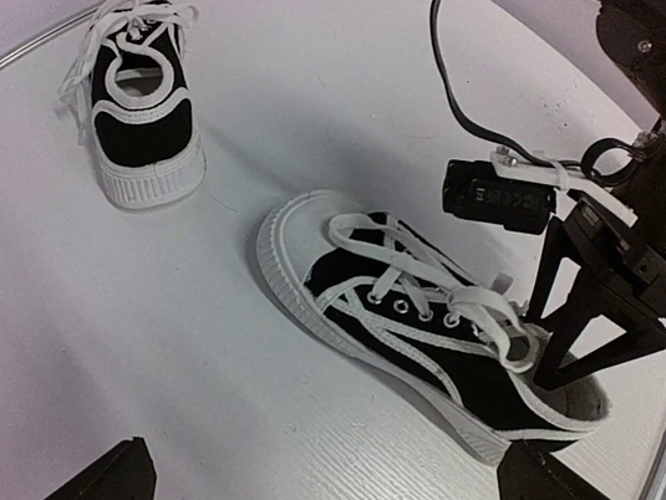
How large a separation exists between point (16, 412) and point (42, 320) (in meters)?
0.06

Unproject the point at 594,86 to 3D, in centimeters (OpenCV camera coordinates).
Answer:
(37.7, -23.6, 50.1)

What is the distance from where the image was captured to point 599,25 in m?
0.14

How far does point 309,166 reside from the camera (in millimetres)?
323

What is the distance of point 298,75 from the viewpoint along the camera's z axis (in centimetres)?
36.6

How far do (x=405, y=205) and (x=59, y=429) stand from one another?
0.958 feet

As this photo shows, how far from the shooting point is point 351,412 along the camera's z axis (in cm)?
25.1

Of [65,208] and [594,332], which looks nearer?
[65,208]

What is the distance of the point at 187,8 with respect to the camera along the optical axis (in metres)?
0.31

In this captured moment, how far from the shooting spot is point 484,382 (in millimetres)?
216

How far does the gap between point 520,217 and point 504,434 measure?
4.84 inches

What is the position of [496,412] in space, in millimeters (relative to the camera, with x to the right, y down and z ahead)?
(91, 90, 213)

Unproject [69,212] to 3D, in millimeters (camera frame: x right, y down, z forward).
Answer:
(-189, -27, 264)

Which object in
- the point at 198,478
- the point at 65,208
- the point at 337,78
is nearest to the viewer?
the point at 198,478

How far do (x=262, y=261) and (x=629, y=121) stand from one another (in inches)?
21.84

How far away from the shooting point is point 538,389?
210mm

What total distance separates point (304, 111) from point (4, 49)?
1.113 feet

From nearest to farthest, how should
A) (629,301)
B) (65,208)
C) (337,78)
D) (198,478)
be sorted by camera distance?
(629,301) < (198,478) < (65,208) < (337,78)

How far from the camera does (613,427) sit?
0.932ft

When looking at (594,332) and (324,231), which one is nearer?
(324,231)

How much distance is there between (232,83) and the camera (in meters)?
0.34

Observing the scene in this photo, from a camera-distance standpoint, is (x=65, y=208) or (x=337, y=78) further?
(x=337, y=78)

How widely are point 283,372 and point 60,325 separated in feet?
0.49
